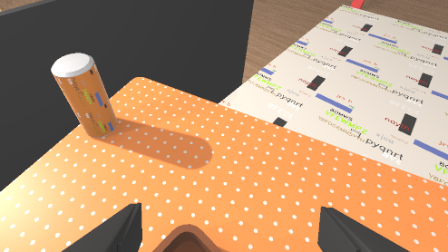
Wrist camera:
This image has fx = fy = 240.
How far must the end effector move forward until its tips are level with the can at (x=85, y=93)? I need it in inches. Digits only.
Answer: 9.3
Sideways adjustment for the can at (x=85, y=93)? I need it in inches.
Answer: left 6.9
